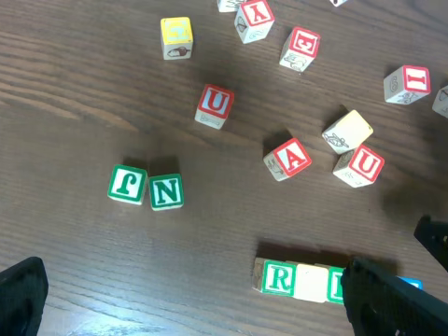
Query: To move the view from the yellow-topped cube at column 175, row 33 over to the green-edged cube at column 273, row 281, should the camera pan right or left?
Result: right
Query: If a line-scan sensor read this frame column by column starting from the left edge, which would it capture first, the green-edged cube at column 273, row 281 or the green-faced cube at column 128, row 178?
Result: the green-faced cube
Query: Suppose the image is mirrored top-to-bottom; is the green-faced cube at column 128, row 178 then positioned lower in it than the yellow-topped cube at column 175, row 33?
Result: no
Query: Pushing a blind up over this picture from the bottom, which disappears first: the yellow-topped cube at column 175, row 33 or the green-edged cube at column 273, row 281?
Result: the green-edged cube
